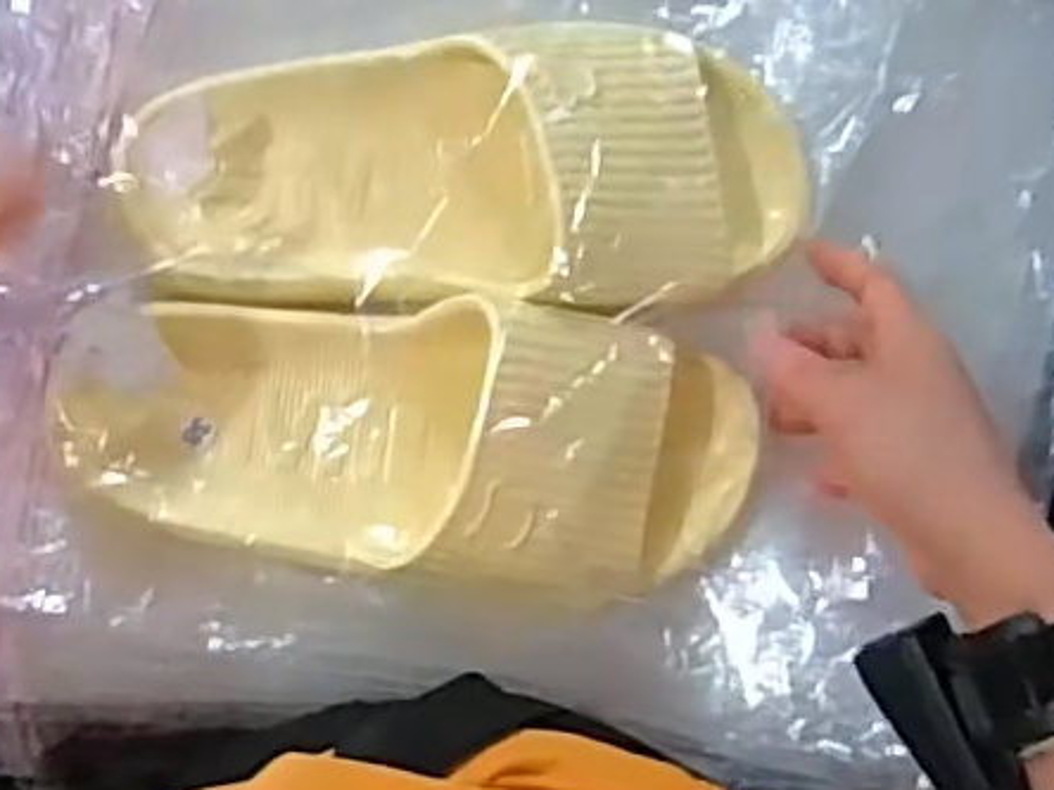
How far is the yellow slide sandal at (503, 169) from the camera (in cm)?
48.2
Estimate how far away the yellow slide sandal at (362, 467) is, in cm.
48.1
